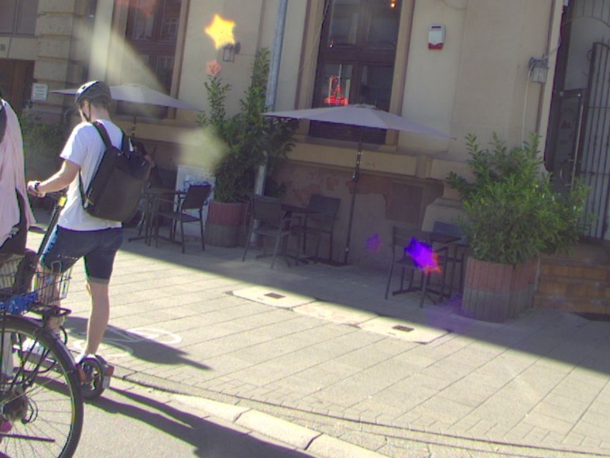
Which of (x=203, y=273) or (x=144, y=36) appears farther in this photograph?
(x=144, y=36)

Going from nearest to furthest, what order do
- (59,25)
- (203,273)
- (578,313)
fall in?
(203,273)
(578,313)
(59,25)

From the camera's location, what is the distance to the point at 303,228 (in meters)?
10.5

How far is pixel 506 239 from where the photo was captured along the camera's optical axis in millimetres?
8281

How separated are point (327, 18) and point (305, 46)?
566 millimetres

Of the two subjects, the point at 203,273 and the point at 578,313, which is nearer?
the point at 203,273

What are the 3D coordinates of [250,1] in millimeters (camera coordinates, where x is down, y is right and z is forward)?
(-3442, -856, 11748)

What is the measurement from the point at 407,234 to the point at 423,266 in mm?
475

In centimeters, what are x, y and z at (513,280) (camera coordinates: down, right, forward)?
(53, 229, 851)

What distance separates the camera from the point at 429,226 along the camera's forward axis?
10161mm

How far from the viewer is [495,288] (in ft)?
27.1

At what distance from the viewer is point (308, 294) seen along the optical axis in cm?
856

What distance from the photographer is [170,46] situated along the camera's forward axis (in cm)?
1294

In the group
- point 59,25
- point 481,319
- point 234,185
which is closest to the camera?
point 481,319

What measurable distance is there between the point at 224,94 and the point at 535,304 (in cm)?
540

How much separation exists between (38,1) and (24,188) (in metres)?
12.8

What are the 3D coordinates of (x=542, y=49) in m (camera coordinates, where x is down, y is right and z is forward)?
(-2.22, 3.05, 9.73)

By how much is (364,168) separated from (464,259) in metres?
1.88

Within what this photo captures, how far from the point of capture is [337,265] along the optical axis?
1094cm

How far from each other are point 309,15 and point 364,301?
474 cm

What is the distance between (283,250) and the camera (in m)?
11.5

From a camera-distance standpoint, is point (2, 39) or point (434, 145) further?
point (2, 39)

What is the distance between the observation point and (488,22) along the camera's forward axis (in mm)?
9830
